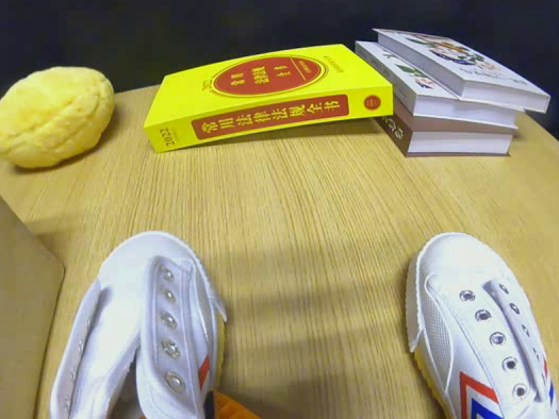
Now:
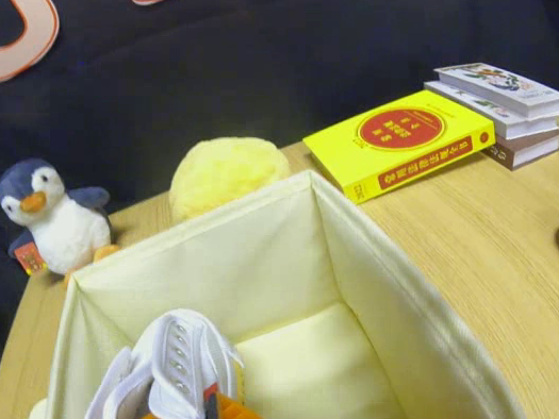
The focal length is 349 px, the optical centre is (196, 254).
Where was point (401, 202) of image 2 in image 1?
[215, 159]
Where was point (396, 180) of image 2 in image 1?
[219, 131]
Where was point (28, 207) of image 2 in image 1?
out of view
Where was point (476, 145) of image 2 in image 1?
[355, 109]
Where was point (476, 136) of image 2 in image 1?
[357, 98]
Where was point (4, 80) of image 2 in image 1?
out of view
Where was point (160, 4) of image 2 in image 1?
out of view
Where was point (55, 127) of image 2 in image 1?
out of view
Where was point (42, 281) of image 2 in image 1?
out of view
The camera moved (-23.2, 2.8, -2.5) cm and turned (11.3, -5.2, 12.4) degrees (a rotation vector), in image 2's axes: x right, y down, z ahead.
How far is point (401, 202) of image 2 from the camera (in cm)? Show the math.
Match in image 1: (215, 159)
Lens distortion: too large to triangulate
Depth ≈ 39.3 cm
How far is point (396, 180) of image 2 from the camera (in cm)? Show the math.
Match in image 1: (219, 131)
Lens distortion: too large to triangulate
Depth ≈ 39.4 cm
